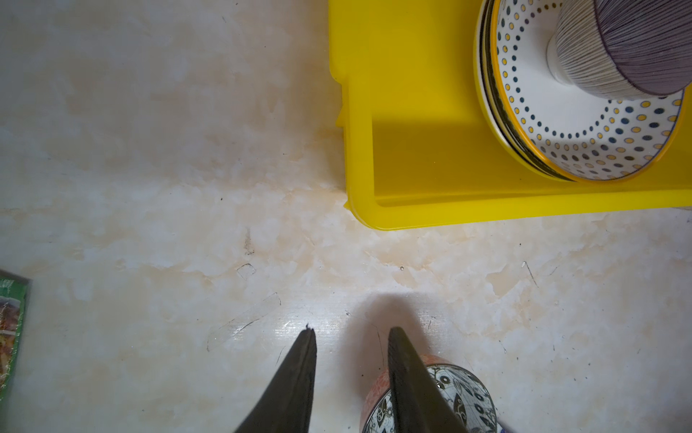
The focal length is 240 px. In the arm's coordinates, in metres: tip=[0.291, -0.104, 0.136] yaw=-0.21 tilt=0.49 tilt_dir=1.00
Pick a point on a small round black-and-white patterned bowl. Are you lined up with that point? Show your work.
Small round black-and-white patterned bowl: at (455, 397)
Going straight down, the gripper lands at: (320, 266)
Gap right in the picture ≈ 0.117 m
Gap up in the picture ≈ -0.109 m
Picture right, in the arm's axes = (cos(yaw), sin(yaw)) = (cos(-0.21), sin(-0.21)) = (0.978, -0.208)
Picture up, in the arm's axes = (-sin(yaw), cos(yaw)) = (0.208, 0.978)
Move = gap right × picture right + gap up × picture up = 0.117 × (0.978, -0.208) + (-0.109) × (0.208, 0.978) = (0.092, -0.131) m
New position = tip + move = (0.291, -0.104) + (0.092, -0.131) = (0.383, -0.235) m
Length of the move = √(0.092² + (-0.131)²) = 0.160 m
Lined up (within 0.02 m)? 0.160 ≥ 0.02, so no
